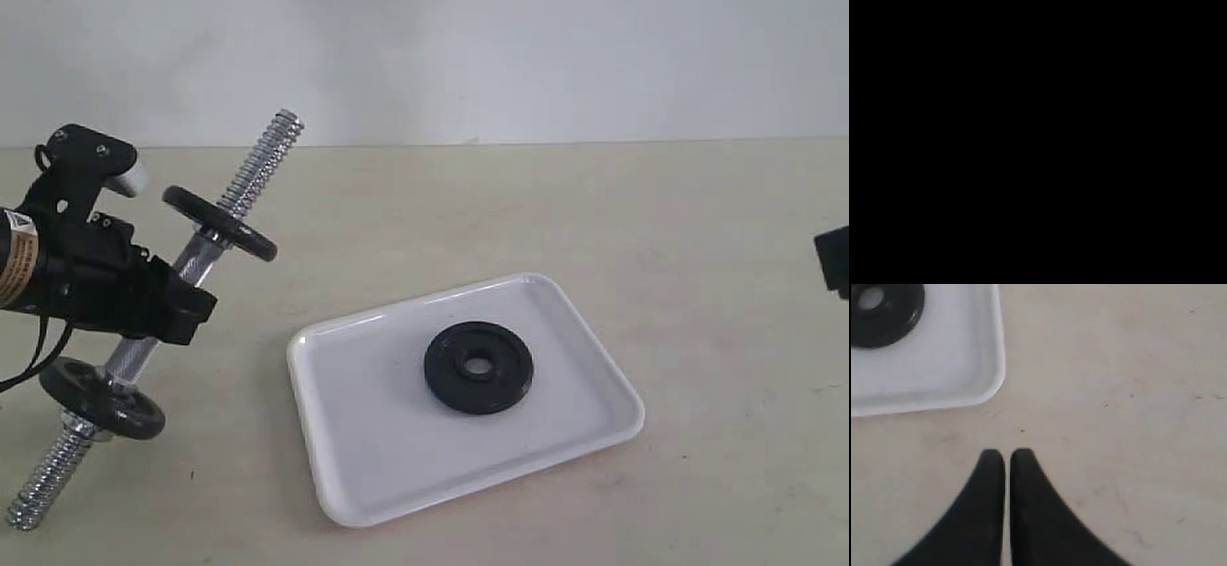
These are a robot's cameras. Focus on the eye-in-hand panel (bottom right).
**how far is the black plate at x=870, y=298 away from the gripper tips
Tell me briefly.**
My estimate: 0.30 meters.

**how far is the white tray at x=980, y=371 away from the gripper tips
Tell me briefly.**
My estimate: 0.24 meters.

